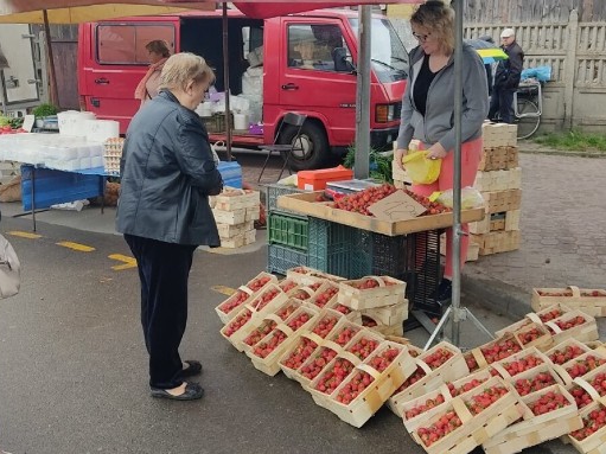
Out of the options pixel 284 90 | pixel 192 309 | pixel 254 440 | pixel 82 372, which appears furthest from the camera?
pixel 284 90

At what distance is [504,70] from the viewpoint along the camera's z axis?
1297 cm

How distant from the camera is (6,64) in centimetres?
318

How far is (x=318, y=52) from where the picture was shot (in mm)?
11171

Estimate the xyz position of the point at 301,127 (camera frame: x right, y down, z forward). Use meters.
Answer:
(-0.02, -1.44, 11.40)

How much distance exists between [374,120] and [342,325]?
21.7 ft

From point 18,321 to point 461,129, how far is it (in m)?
3.33

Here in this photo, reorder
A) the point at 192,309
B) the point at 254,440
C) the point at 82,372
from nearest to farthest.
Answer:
1. the point at 254,440
2. the point at 82,372
3. the point at 192,309

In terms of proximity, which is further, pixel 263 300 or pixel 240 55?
pixel 240 55

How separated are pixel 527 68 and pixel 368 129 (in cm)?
755

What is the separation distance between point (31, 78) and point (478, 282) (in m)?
11.7

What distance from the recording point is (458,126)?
14.5 ft

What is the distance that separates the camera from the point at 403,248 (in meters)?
5.30

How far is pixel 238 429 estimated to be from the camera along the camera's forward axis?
4.01 meters

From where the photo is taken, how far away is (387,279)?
4.99 metres

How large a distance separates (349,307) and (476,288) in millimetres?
1616

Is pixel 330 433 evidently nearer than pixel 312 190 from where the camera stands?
Yes

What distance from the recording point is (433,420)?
371 centimetres

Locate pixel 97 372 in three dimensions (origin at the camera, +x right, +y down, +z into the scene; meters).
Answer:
(-1.21, 0.86, 4.67)

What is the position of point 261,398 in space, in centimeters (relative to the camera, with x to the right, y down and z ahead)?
(-23, 95, 436)

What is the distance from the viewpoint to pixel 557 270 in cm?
641

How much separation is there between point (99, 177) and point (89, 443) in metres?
6.02
